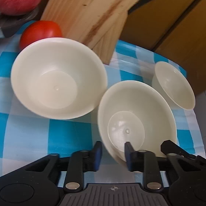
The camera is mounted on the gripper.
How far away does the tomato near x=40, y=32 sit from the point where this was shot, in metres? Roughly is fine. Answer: 0.16 m, roughly.
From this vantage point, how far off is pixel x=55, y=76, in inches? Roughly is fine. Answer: Around 7 in.
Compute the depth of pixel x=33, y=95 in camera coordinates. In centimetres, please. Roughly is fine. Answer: Around 16 cm.
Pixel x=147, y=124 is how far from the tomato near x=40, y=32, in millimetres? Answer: About 192 mm apart.
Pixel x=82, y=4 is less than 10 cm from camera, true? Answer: No
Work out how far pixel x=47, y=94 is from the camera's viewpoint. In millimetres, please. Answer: Pixel x=47, y=94 sits about 176 mm away.
